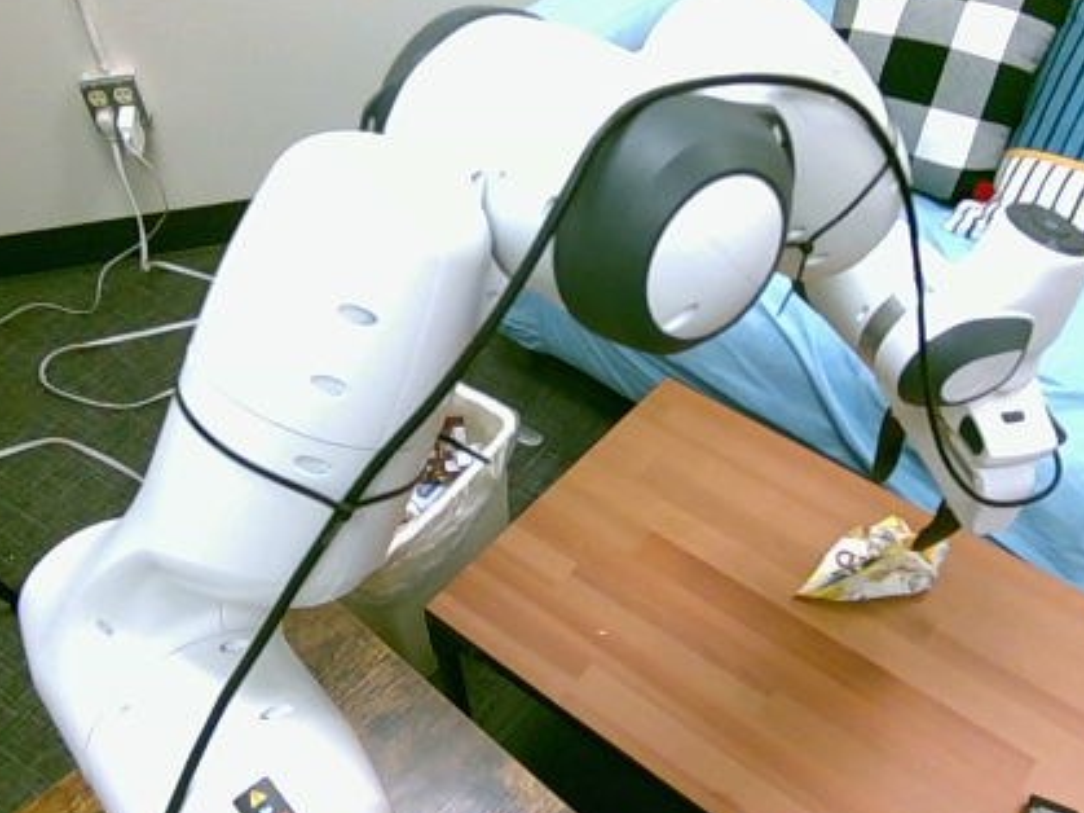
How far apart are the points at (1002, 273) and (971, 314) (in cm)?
4.1
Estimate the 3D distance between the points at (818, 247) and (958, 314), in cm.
22.3
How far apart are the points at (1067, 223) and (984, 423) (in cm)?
16.2
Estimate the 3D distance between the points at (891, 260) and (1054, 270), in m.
0.11
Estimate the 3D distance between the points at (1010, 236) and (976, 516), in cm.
23.8
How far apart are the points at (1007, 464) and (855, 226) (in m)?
0.36
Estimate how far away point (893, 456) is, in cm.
98.8
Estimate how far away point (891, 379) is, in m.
0.74
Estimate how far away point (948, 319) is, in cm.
71.2
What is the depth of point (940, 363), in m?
0.71
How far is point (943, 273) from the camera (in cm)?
73.9
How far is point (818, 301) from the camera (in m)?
0.79
